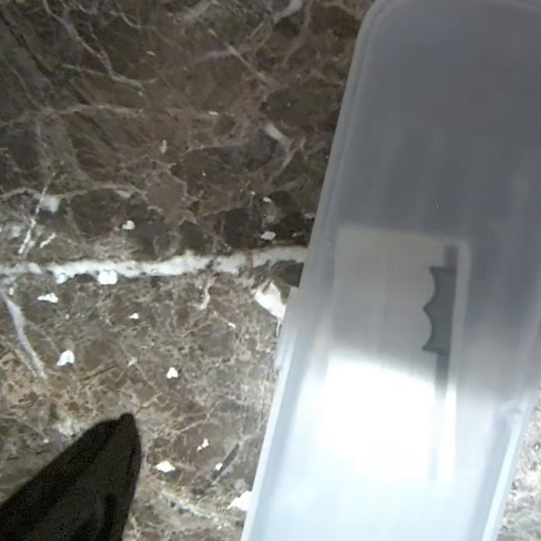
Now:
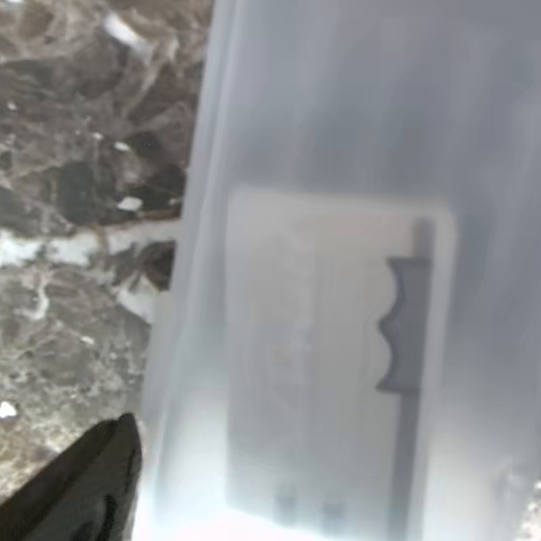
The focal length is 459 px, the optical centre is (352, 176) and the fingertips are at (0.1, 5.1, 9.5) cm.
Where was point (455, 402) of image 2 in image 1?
[472, 360]
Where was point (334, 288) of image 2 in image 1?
[398, 292]
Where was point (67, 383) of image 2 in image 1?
[214, 355]
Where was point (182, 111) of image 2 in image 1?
[305, 179]
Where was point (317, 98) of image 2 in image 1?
[392, 174]
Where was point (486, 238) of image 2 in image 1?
[489, 257]
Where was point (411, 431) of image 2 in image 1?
[444, 378]
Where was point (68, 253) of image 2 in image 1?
[226, 266]
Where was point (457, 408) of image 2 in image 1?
[474, 364]
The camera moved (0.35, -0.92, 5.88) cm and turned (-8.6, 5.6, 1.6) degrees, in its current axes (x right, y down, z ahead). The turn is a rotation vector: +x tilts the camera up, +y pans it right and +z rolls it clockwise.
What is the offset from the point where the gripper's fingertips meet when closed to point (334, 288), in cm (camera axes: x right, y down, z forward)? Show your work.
Match in image 1: (398, 292)
Lens distortion: small
Corrected for the turn = (398, 292) rotated by (8.6, -5.6, -1.6) degrees = (354, 220)
Parallax in y = 220 - 288 = -68 px
Pixels from centre = 220 - 176 = 44 px
Depth = (focal length * move down - pixels from centre * move ahead) / parallax = (459 * (-0.92) - 44 * 5.88) / (-68) = (-422.28 - 258.72) / (-68) = -681 / (-68) = 10.0 cm
Right of the camera = (x - centre x) * depth / focal length = (334 - 352) * 10.0 / 459 = -0.4 cm
Down from the camera = (y - centre y) * depth / focal length = (288 - 176) * 10.0 / 459 = 2.4 cm
Offset = (right, down, depth) - fingertips = (-0.4, 2.4, 10.0) - (0.1, 5.1, 9.5) = (-0.5, -2.7, 0.5) cm
Between the fingers? no
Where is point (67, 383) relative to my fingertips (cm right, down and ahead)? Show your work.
Match in image 1: (214, 355)
Lens distortion: small
Corrected for the turn = (214, 355) rotated by (8.6, -5.6, -1.6) degrees = (175, 288)
Parallax in x = 175 - 67 = 108 px
Pixels from centre = 175 - 352 = -177 px
Depth = (focal length * move right - pixels from centre * move ahead) / parallax = (459 * 0.35 - (-177) * 5.88) / 108 = (160.65 - (-1040.76)) / 108 = 1201.41 / 108 = 11.1 cm
Right of the camera: about -6.9 cm
Down from the camera: about 4.7 cm
Offset = (right, down, depth) - fingertips = (-6.9, 4.7, 11.1) - (0.1, 5.1, 9.5) = (-7.0, -0.4, 1.6) cm
Between the fingers? no
